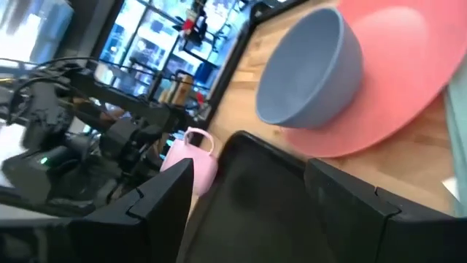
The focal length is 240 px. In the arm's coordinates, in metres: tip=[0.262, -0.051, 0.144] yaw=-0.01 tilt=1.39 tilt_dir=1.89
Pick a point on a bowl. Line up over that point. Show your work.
Bowl: at (314, 69)
Where the gripper would land: (446, 243)
Offset right in the picture ≈ -0.014 m
Offset up in the picture ≈ 0.249 m
Picture right, in the arm's axes = (cos(yaw), sin(yaw)) = (cos(-0.01), sin(-0.01)) = (1.000, -0.010)
Picture up, in the arm's axes = (-sin(yaw), cos(yaw)) = (0.010, 1.000)
Move = offset right × picture right + offset up × picture up = -0.014 × (1.000, -0.010) + 0.249 × (0.010, 1.000) = (-0.012, 0.249) m
New position = tip + move = (0.262, -0.051) + (-0.012, 0.249) = (0.250, 0.198) m
Length of the move = √((-0.012)² + 0.249²) = 0.249 m
Lined up already (within 0.02 m)? 0.249 ≥ 0.02, so no
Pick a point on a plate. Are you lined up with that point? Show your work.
Plate: at (397, 87)
Where the gripper would land: (446, 243)
Offset right in the picture ≈ 0.043 m (as if seen from straight overhead; perspective puts the point's pixel left of the landing spot)
Offset up in the picture ≈ 0.138 m
Picture right, in the arm's axes = (cos(yaw), sin(yaw)) = (cos(-0.01), sin(-0.01)) = (1.000, -0.010)
Picture up, in the arm's axes = (-sin(yaw), cos(yaw)) = (0.010, 1.000)
Move = offset right × picture right + offset up × picture up = 0.043 × (1.000, -0.010) + 0.138 × (0.010, 1.000) = (0.044, 0.138) m
New position = tip + move = (0.262, -0.051) + (0.044, 0.138) = (0.306, 0.087) m
Length of the move = √(0.044² + 0.138²) = 0.145 m
Lined up (within 0.02 m)? 0.145 ≥ 0.02, so no
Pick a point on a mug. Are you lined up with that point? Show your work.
Mug: at (204, 169)
Where the gripper would land: (446, 243)
Offset right in the picture ≈ -0.231 m
Offset up in the picture ≈ 0.188 m
Picture right, in the arm's axes = (cos(yaw), sin(yaw)) = (cos(-0.01), sin(-0.01)) = (1.000, -0.010)
Picture up, in the arm's axes = (-sin(yaw), cos(yaw)) = (0.010, 1.000)
Move = offset right × picture right + offset up × picture up = -0.231 × (1.000, -0.010) + 0.188 × (0.010, 1.000) = (-0.229, 0.190) m
New position = tip + move = (0.262, -0.051) + (-0.229, 0.190) = (0.033, 0.139) m
Length of the move = √((-0.229)² + 0.190²) = 0.298 m
Lined up (within 0.02 m)? 0.298 ≥ 0.02, so no
